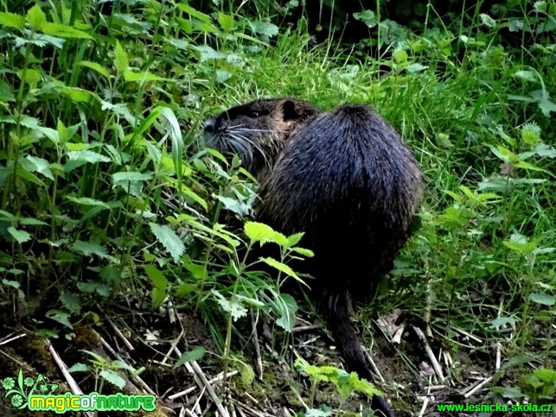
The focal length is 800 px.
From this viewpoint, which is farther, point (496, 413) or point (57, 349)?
point (496, 413)

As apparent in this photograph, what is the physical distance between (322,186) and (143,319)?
0.80 meters

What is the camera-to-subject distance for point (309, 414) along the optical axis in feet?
6.93

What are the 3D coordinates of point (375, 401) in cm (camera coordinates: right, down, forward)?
(31, 61, 252)

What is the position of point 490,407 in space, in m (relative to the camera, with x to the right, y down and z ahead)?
(0.71, 0.67, 2.67)

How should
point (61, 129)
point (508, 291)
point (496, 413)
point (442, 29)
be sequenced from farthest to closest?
1. point (442, 29)
2. point (508, 291)
3. point (496, 413)
4. point (61, 129)

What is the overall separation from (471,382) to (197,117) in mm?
1495

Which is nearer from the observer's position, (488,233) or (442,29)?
(488,233)

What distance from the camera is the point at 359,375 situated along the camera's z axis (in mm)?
2676

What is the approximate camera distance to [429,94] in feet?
13.0

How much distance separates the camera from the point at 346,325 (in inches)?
111

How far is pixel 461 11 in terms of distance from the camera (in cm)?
503

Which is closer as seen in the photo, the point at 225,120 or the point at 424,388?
the point at 424,388

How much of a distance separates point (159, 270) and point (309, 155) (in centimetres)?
80

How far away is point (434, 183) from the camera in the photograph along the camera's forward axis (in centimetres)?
361

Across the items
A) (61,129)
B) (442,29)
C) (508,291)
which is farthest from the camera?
(442,29)

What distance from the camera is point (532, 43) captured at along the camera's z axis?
475 centimetres

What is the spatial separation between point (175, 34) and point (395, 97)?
1086 millimetres

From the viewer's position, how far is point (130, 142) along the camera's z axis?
2412mm

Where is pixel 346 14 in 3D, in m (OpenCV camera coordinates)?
(0.42, -1.21, 4.94)

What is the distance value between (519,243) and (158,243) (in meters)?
1.24

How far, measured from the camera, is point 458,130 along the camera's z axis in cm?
395

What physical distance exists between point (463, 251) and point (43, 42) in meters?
1.89
